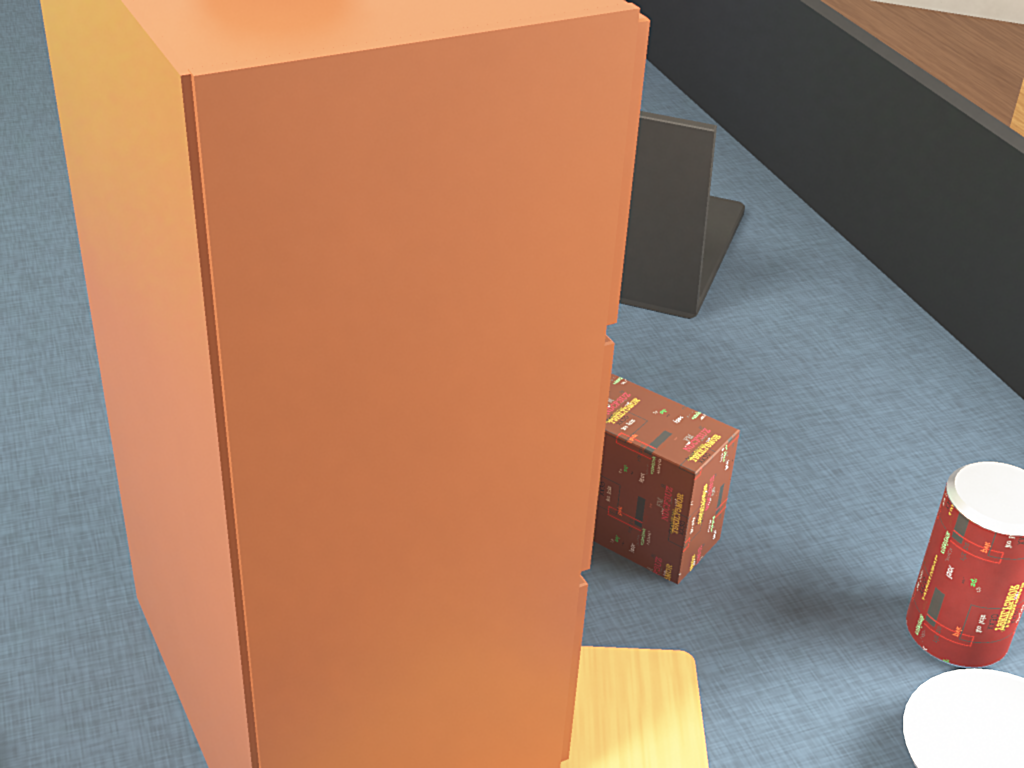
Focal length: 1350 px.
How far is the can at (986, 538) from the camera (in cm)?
86.1
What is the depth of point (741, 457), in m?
1.024
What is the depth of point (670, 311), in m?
1.178
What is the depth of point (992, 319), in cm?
112.2
